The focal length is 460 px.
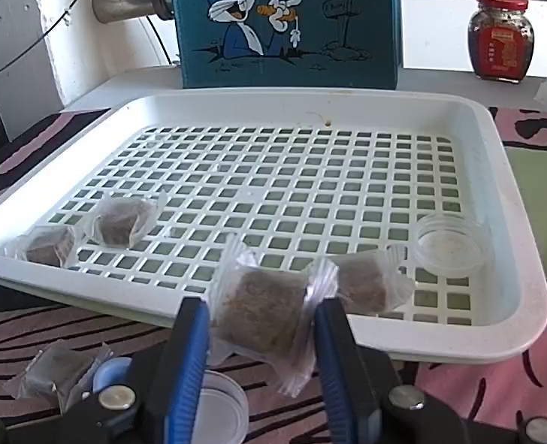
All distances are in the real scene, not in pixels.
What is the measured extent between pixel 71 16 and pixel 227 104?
33.5 cm

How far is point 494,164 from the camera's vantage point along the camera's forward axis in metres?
0.246

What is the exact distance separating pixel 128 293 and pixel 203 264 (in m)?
0.059

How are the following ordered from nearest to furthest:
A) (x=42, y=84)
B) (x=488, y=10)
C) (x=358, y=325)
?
(x=358, y=325) < (x=488, y=10) < (x=42, y=84)

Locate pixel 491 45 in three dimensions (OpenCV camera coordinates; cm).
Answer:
(24.8, -19.4, 45.0)

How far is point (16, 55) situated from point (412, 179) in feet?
1.753

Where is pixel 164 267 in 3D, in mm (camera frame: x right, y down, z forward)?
(-57, 24, 237)

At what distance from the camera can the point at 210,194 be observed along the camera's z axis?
0.971 ft

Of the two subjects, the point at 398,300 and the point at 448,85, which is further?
the point at 448,85

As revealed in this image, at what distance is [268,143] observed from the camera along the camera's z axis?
0.350 meters

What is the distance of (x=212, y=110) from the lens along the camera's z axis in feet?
1.274

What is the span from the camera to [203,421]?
0.172 metres

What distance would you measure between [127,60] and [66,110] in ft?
0.675

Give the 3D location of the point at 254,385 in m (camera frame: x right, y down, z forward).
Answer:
(-0.008, 0.070, 0.187)

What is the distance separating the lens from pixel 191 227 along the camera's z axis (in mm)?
268

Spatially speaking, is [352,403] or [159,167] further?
[159,167]

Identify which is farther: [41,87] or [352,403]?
[41,87]

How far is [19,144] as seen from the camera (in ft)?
1.435

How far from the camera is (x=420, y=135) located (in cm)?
34.0

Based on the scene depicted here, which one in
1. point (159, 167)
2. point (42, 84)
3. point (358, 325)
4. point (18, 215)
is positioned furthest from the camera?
point (42, 84)

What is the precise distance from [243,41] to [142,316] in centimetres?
39.7

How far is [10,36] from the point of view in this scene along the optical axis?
1.671ft

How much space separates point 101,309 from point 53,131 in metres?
0.337
